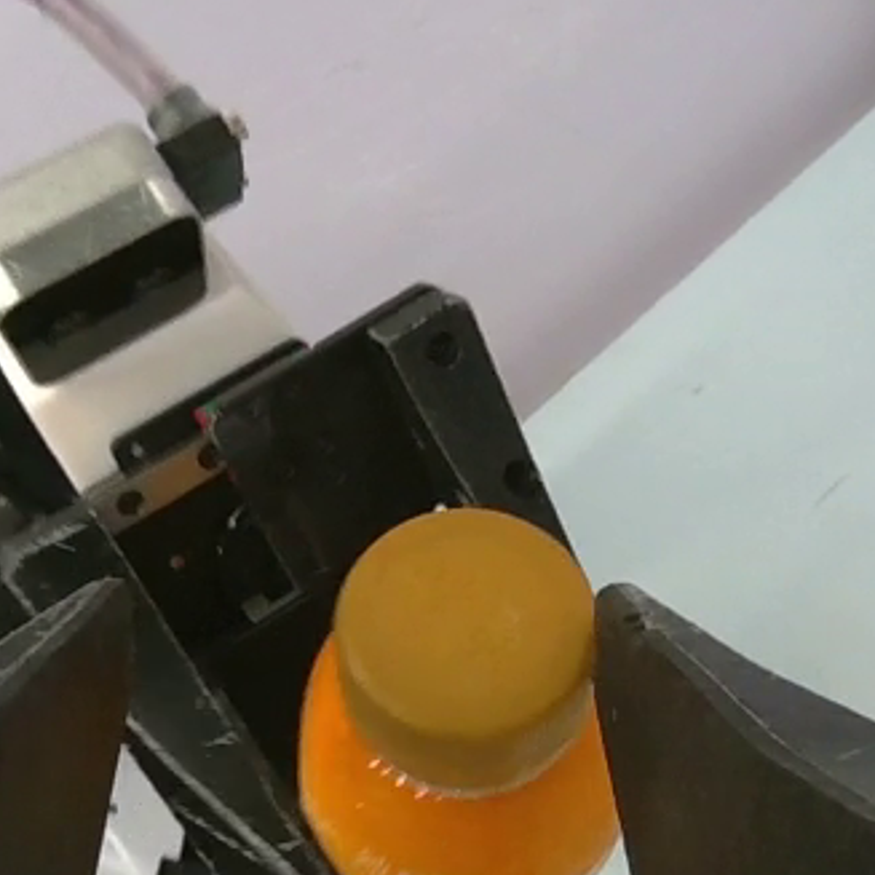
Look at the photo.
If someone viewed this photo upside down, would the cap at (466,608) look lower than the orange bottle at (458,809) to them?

Yes

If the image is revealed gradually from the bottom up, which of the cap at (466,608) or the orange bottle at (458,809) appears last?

The cap

